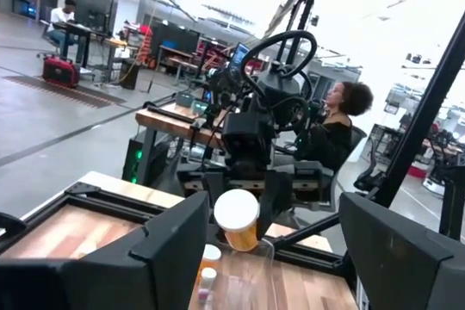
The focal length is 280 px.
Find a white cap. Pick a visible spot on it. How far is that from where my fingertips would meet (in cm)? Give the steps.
Where the fingertips would meet: at (279, 205), depth ≈ 11.0 cm
White cap: at (236, 206), depth ≈ 26.2 cm
Ahead = object depth − fingertip depth = 26.2 − 11.0 = 15.2 cm
Right of the fingertips ≈ -2.7 cm
Down from the fingertips ≈ 2.7 cm
Total distance = √(ahead² + right² + down²) = √(15.2² + (-2.7)² + 2.7²) = 15.7 cm
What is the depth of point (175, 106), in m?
2.122
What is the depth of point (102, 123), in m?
3.851
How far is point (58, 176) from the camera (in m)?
2.375
